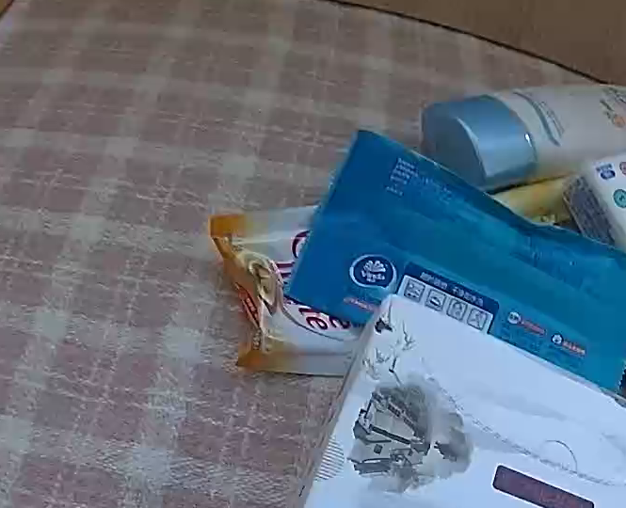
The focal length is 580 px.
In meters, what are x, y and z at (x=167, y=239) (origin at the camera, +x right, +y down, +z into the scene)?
(-0.051, -0.006, 0.201)

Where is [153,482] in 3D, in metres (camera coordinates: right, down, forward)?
(-0.047, 0.066, 0.156)

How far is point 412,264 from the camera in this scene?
19.5 centimetres

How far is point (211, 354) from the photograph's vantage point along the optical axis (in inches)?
7.09

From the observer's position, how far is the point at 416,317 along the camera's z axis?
0.506 ft

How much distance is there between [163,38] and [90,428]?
0.610 ft

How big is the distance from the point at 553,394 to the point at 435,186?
8.3 cm

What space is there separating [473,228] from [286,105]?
0.098 m

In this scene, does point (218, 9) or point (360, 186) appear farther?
point (218, 9)

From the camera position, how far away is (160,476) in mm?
158

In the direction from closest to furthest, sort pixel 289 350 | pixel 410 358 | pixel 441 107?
1. pixel 410 358
2. pixel 289 350
3. pixel 441 107

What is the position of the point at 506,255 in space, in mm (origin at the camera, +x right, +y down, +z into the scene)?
(66, -1, 192)

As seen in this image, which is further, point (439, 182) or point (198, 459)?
point (439, 182)

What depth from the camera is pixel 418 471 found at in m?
0.132

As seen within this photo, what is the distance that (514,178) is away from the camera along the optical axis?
0.217m

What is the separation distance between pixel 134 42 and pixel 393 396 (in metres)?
0.209

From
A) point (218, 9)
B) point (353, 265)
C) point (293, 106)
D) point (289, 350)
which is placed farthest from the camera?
point (218, 9)

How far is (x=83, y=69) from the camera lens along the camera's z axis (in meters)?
0.244

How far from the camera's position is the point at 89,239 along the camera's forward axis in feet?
0.646

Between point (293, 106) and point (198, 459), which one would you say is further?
point (293, 106)

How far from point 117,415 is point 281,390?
0.171ft

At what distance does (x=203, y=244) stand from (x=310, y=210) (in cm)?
4.0

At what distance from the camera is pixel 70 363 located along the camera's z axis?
172 millimetres
